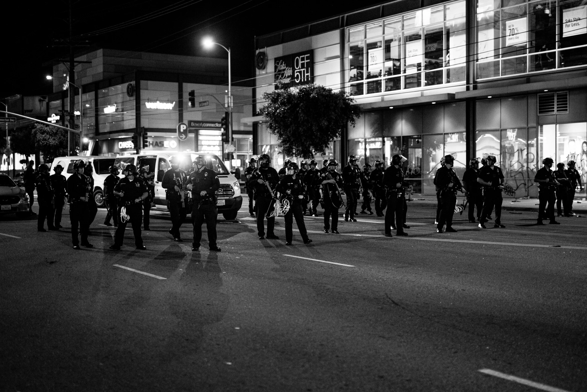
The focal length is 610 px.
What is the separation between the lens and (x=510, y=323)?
6375 mm

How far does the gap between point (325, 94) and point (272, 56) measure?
1075 centimetres

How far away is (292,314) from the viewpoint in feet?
22.5

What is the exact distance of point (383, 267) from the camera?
9930mm

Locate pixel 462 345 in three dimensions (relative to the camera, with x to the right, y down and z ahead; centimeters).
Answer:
(157, 139, 561)

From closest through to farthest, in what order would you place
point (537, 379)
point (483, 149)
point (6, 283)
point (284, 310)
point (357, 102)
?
1. point (537, 379)
2. point (284, 310)
3. point (6, 283)
4. point (483, 149)
5. point (357, 102)

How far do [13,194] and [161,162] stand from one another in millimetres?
5195

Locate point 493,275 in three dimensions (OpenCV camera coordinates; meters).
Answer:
(3.00, 1.19, 9.08)

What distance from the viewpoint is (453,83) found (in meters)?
31.2

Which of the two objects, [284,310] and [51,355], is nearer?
[51,355]

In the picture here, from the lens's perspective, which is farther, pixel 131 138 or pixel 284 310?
pixel 131 138

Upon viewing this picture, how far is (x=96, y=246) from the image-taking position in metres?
13.2

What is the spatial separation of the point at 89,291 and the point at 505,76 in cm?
2513

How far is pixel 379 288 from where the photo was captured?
8266 millimetres

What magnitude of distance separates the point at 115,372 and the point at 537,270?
22.4 ft

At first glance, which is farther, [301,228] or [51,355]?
[301,228]

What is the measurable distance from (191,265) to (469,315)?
5.22m

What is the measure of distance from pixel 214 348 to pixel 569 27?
86.1 feet

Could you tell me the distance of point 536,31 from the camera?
27.8 m

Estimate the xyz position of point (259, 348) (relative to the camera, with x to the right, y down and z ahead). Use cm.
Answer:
(-31, 141, 559)

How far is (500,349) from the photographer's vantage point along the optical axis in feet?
18.1

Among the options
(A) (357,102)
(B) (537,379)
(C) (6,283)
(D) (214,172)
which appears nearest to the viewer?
(B) (537,379)

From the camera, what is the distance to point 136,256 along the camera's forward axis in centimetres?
1168
